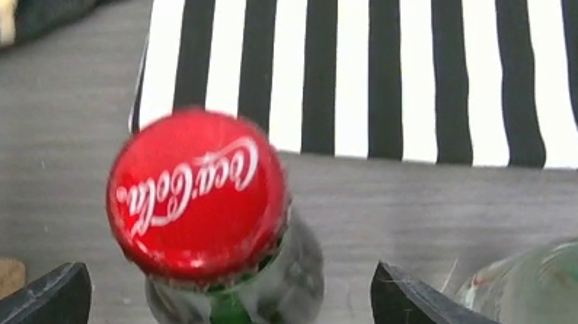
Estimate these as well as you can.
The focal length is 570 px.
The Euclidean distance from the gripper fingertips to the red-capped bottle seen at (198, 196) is 7.1 centimeters.
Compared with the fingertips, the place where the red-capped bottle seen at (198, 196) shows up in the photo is higher.
